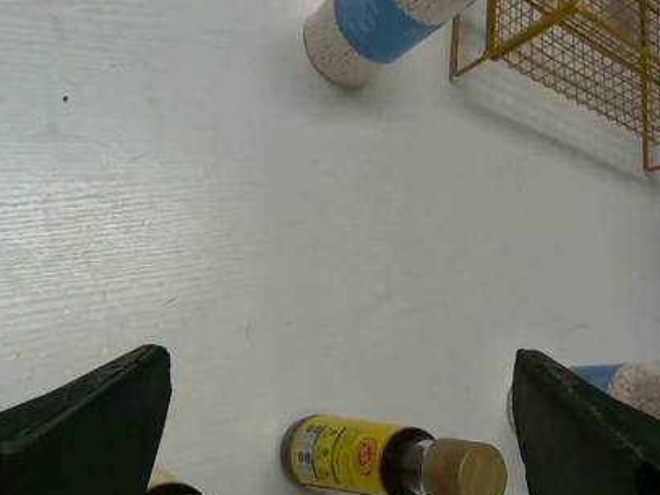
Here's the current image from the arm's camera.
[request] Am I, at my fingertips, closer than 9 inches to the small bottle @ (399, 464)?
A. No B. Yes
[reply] B
